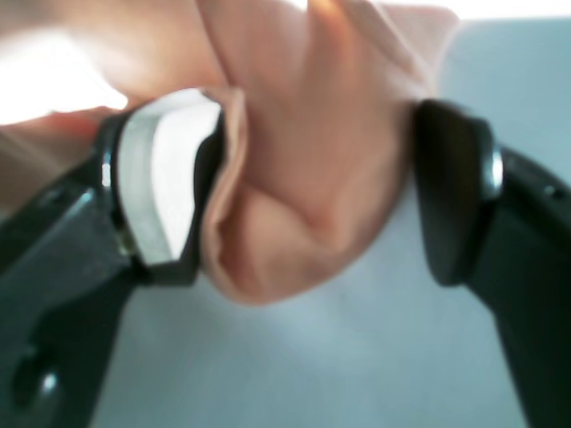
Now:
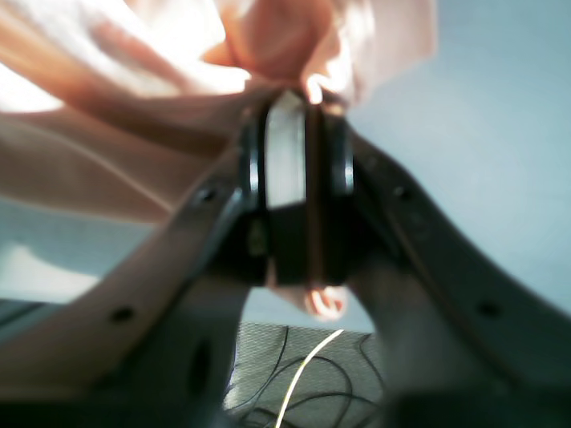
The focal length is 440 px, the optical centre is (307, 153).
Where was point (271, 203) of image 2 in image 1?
moved
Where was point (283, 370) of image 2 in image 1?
out of view
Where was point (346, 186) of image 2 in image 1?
on the gripper
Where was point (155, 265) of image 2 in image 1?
on the gripper
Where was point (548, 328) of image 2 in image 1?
on the gripper
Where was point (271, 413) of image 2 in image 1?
out of view
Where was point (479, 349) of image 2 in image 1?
on the gripper
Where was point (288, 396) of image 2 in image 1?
out of view
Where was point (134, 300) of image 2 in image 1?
on the gripper
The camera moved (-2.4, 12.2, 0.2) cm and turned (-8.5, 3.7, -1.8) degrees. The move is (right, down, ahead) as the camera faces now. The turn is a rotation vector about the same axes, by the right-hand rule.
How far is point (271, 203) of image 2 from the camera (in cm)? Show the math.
In image 1: it moved, so can't triangulate
Depth ≈ 9.6 cm
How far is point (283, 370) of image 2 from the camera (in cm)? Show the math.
In image 1: out of view, so can't triangulate
Depth ≈ 91.3 cm
